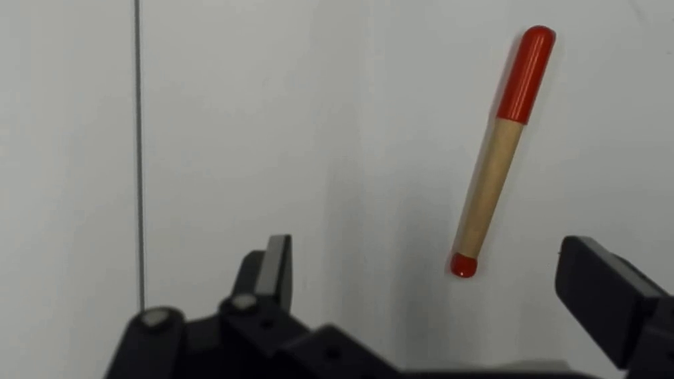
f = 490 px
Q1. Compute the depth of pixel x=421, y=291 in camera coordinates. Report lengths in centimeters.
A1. Looks like 27.5 centimeters.

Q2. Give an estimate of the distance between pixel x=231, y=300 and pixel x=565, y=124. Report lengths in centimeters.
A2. Best guess: 21.6 centimeters.

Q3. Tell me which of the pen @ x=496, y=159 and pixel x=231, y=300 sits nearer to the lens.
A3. Pixel x=231, y=300 is nearer.

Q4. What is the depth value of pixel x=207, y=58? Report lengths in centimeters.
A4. Its depth is about 26.9 centimeters.

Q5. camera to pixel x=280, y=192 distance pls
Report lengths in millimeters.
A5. Approximately 274 millimeters.

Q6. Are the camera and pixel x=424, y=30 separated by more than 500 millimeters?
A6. nope

